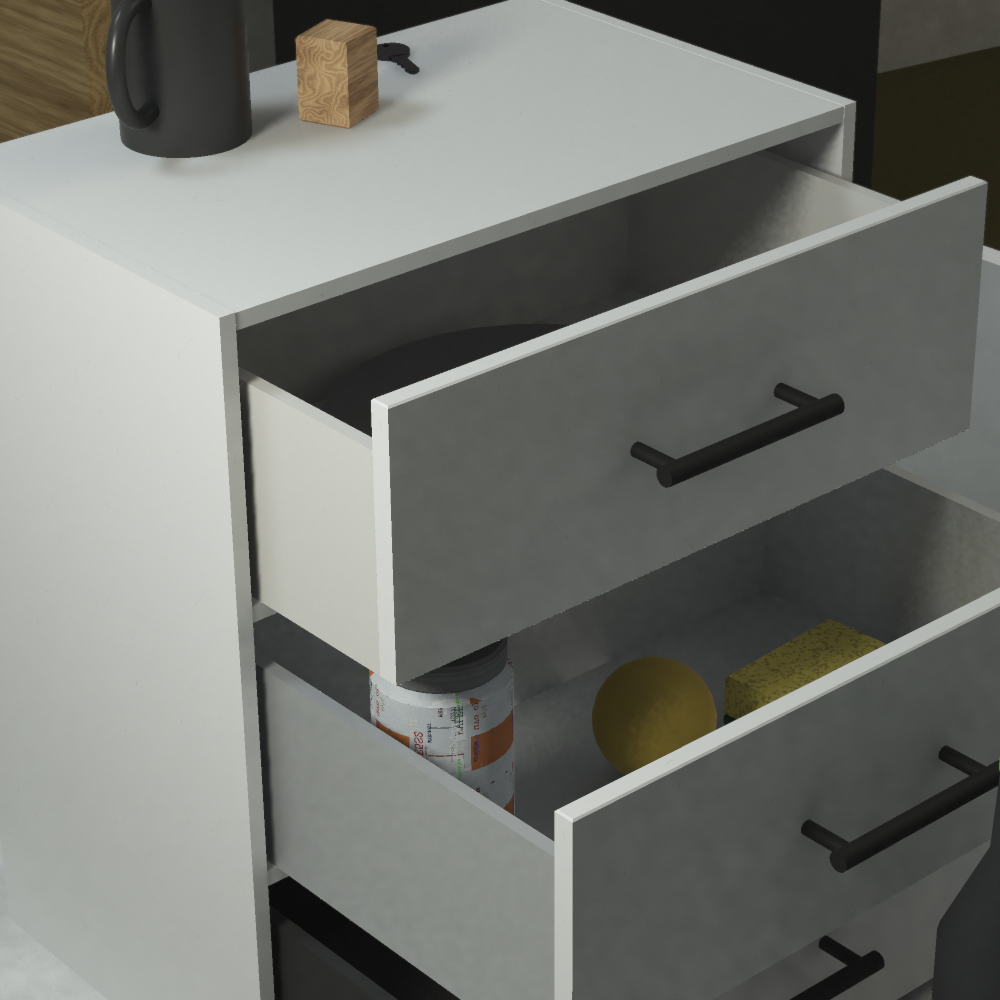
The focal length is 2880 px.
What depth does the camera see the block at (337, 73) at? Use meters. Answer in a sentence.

In camera coordinates, the block at (337, 73) has a depth of 1.53 m.

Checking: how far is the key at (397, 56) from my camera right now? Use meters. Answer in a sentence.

Seen from the camera, the key at (397, 56) lies at a depth of 1.64 m.

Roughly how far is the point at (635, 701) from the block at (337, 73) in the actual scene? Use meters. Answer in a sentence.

The point at (635, 701) and the block at (337, 73) sit about 0.37 m from each other.

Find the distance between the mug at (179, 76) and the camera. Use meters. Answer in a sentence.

The range from the camera to the mug at (179, 76) is 1.49 m.

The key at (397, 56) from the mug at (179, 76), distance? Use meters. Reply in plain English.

Straight-line distance, the key at (397, 56) to the mug at (179, 76): 0.19 m.

